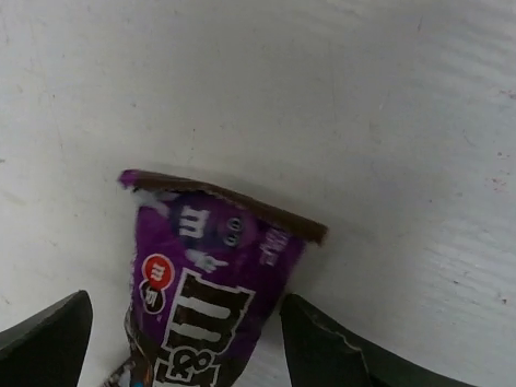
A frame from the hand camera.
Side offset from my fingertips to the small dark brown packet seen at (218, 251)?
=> Right by 1.0 cm
